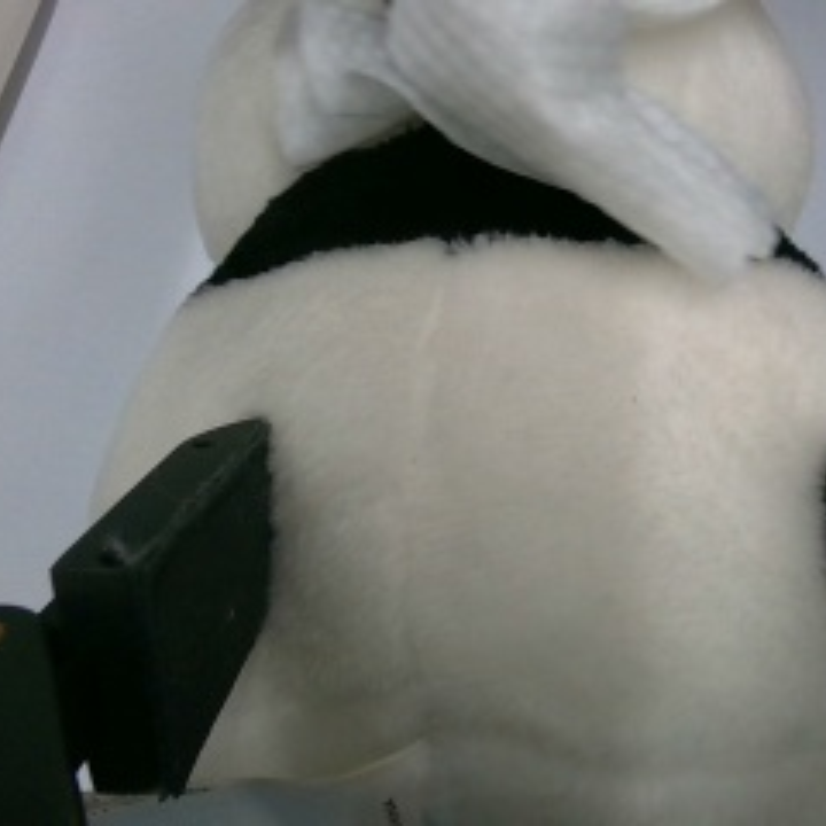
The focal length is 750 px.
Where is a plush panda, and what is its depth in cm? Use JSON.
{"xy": [552, 404], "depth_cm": 8.8}
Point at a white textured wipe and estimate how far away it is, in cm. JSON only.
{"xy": [504, 67], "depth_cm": 10.1}
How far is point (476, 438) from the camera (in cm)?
8.8
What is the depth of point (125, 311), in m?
0.241
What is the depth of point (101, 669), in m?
0.064
